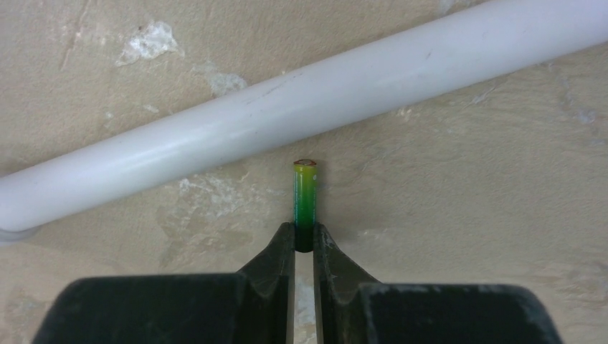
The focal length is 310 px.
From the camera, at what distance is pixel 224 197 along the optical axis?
150 millimetres

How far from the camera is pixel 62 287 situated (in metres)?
0.17

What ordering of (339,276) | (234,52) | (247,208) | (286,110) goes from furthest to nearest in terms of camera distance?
(247,208)
(234,52)
(286,110)
(339,276)

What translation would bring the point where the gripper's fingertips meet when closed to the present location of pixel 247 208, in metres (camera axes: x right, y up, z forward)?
(-0.029, 0.010, 0.004)

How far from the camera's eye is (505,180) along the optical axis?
0.14 metres

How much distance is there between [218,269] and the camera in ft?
0.54

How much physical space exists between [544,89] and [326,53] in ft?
0.30

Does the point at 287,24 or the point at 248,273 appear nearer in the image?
the point at 248,273

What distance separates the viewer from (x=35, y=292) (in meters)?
0.18

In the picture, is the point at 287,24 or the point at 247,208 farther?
the point at 247,208

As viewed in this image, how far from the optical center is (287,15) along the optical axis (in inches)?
4.86

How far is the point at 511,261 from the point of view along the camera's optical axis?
152 mm

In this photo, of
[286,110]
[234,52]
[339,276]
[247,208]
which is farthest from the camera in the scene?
[247,208]

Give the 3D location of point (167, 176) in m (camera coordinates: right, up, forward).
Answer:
(-0.057, 0.000, 0.123)

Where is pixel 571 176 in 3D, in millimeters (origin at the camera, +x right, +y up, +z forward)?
(117, 0, 137)

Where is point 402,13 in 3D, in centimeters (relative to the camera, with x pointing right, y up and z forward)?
(3.6, 6.4, 12.1)

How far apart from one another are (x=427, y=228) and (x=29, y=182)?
0.575 ft

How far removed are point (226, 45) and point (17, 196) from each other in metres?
0.11

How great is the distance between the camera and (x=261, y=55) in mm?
129

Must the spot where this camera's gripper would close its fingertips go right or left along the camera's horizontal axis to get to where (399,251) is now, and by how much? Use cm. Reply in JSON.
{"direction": "right", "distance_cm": 4.6}

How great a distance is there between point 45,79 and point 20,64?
0.01 m

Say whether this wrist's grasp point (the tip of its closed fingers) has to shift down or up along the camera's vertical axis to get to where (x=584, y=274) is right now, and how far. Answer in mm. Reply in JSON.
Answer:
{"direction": "down", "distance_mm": 22}

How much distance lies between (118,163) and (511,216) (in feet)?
0.57

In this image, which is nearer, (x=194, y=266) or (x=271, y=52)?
(x=271, y=52)

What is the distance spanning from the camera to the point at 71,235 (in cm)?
16.3

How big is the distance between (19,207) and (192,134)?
0.08 metres

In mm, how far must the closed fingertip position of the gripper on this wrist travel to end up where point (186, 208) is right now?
60
